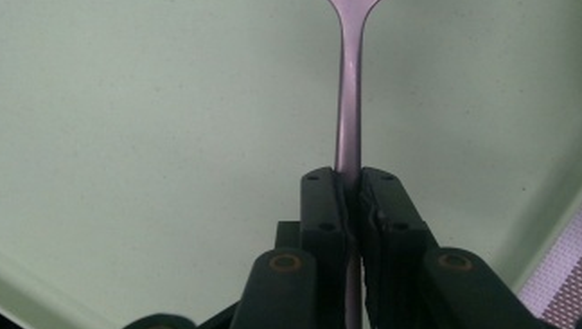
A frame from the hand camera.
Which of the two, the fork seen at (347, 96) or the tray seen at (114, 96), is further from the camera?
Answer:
tray
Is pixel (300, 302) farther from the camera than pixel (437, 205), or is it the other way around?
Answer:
pixel (437, 205)
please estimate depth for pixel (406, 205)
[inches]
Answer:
3.2
